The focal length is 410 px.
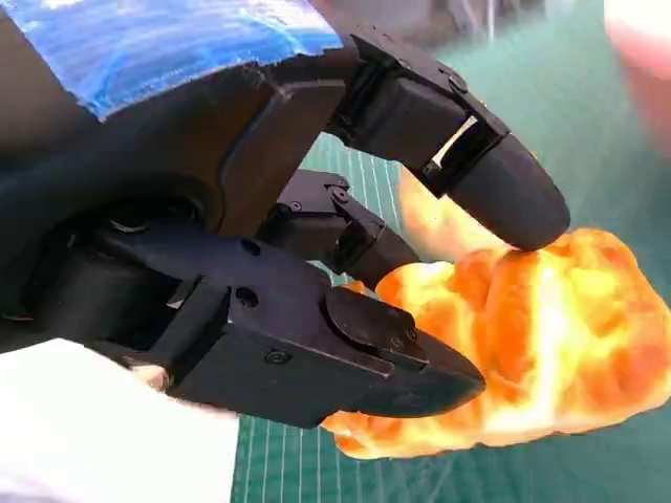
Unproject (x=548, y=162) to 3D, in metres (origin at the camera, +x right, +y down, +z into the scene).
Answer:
(0.129, -0.055, 0.246)

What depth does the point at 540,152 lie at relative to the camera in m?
0.255

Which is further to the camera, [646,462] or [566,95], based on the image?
[566,95]

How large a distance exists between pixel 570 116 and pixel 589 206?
84 mm

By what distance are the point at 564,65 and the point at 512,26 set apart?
99mm

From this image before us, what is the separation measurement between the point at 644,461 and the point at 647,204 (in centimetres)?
12.3

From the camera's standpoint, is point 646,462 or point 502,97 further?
point 502,97

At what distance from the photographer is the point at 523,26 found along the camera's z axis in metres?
0.365

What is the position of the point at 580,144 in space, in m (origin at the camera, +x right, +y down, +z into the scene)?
(0.148, -0.066, 0.245)

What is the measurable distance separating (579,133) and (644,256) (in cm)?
10.1

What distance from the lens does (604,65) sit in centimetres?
28.3

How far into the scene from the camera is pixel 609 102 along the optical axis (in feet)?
0.843

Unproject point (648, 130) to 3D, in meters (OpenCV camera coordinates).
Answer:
(0.177, -0.070, 0.229)

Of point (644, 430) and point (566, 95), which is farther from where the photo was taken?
point (566, 95)

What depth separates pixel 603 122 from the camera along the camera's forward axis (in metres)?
0.248

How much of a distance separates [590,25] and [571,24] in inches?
0.66

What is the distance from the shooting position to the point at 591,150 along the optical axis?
0.238m

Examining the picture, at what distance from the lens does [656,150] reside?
0.218 meters

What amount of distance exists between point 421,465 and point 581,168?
183mm

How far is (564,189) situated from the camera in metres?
0.228

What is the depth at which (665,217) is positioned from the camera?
0.628ft
